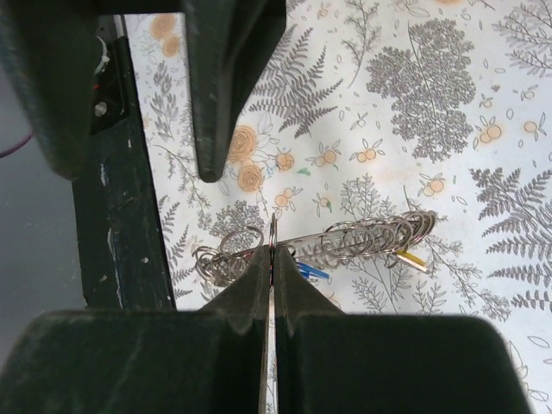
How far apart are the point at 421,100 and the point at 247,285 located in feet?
0.865

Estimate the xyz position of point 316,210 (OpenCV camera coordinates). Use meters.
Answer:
(0.037, 0.000, 0.308)

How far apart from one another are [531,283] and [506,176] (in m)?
0.080

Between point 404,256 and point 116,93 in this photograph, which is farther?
point 116,93

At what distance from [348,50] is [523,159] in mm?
181

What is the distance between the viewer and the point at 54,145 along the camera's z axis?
0.113m

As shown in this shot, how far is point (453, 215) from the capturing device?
10.45 inches

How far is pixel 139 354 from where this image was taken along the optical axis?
31mm

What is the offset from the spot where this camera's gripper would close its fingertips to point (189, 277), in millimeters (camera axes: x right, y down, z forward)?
(-87, 49, 196)

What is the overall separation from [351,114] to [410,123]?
0.176 feet

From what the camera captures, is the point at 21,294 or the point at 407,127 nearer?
the point at 407,127

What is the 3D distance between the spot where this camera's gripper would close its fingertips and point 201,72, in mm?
81

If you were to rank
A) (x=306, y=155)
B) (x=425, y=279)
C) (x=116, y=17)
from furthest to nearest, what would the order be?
1. (x=116, y=17)
2. (x=306, y=155)
3. (x=425, y=279)

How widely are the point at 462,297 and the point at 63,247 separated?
1.461 feet

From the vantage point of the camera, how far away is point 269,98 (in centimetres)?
35.0

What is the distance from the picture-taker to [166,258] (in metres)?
0.365

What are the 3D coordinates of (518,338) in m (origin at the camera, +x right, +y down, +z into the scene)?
(0.170, 0.090, 0.235)

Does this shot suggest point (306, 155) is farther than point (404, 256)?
Yes

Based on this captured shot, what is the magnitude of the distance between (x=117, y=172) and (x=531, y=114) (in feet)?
1.387

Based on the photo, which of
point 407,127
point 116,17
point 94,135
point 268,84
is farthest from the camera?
point 116,17

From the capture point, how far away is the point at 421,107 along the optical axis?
290mm

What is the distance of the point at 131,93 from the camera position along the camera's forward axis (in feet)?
1.424

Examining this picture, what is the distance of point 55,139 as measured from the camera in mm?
113

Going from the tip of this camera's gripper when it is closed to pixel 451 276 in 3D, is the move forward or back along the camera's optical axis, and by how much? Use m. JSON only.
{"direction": "forward", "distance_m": 0.109}

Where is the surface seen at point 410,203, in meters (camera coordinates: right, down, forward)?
(0.111, -0.006, 0.279)

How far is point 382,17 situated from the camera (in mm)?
320

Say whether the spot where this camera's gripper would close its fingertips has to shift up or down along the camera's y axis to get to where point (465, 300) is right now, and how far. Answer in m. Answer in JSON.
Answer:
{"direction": "down", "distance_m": 0.048}
